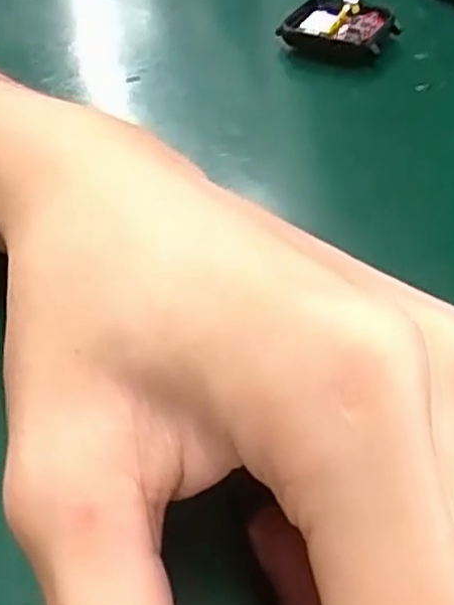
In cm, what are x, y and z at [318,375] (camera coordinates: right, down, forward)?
(1.2, 0.9, 8.5)

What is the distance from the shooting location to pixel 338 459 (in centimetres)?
8.3

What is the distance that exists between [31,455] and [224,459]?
3.2 cm

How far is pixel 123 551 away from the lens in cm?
10.2

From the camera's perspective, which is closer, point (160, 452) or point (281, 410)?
point (281, 410)

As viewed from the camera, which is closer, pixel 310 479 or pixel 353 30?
pixel 310 479

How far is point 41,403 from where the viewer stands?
11.2 cm

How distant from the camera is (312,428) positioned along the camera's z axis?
0.278ft

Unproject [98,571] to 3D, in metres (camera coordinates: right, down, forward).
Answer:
(-0.020, 0.041, 0.100)

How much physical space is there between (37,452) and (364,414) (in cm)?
5.5

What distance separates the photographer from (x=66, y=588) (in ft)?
0.326

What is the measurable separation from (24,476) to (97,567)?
0.019 m

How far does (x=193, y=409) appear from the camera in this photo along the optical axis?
0.101 m

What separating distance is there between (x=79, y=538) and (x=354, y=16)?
27.9cm

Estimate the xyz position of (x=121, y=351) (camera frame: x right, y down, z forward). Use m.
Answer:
(-0.017, 0.008, 0.109)

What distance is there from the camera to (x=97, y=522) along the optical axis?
103 millimetres

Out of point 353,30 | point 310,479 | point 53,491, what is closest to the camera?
point 310,479

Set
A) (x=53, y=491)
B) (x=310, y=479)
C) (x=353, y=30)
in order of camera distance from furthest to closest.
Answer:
1. (x=353, y=30)
2. (x=53, y=491)
3. (x=310, y=479)

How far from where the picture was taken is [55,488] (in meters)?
0.105

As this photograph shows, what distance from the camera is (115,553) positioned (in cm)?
10.1

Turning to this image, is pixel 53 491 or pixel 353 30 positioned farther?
pixel 353 30

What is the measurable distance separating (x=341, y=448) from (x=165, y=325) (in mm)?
36
